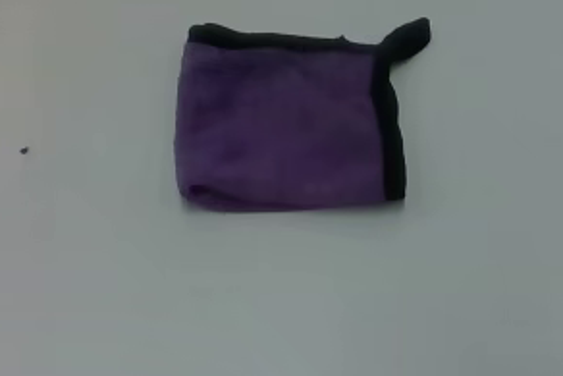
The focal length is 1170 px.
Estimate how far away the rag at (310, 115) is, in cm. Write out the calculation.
Physical size ≈ 11.2 cm
Edges: (175, 119), (399, 113)
Size in pixels = √((399 - 175)² + (119 - 113)²) = 224 px
Depth = focal length · physical size / size in pixels = 1170 · 11.2 / 224 = 58.5 cm
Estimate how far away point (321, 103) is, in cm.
59.6
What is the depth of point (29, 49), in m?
0.627
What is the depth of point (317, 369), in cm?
52.9
